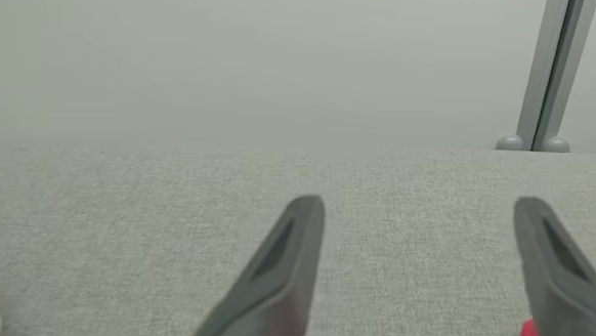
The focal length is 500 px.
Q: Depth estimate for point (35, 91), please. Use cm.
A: 71.7cm, roughly.
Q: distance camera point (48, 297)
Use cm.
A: It's 25.6cm away.
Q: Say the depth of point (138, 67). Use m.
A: 0.684m from the camera.
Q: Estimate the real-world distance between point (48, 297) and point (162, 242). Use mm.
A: Looks like 54mm.
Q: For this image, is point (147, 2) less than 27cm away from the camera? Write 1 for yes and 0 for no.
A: 0
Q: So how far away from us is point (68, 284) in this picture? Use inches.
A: Roughly 10.3in.
